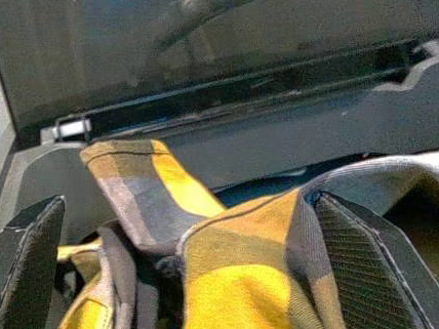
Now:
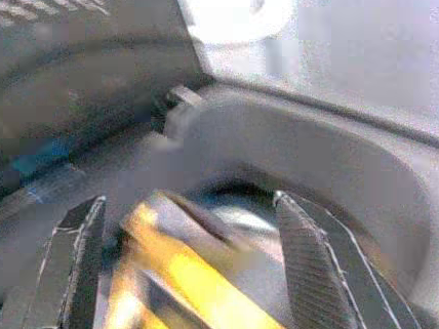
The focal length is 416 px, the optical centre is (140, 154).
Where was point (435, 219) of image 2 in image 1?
out of view
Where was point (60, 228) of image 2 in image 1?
on the gripper
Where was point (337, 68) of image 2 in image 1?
out of view
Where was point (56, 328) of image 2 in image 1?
on the gripper
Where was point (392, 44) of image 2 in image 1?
out of view
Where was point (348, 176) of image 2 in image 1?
out of view
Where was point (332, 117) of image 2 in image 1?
out of view
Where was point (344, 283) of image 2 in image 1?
on the gripper
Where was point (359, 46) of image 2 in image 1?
out of view
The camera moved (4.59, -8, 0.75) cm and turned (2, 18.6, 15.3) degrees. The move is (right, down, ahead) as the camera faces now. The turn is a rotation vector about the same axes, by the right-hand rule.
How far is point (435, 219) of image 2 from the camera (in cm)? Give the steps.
In image 1: out of view, so can't triangulate
Depth by eye ≈ 24.6 cm
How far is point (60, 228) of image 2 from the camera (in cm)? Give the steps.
In image 1: it moves with the camera, so can't triangulate
Depth by eye ≈ 9.0 cm
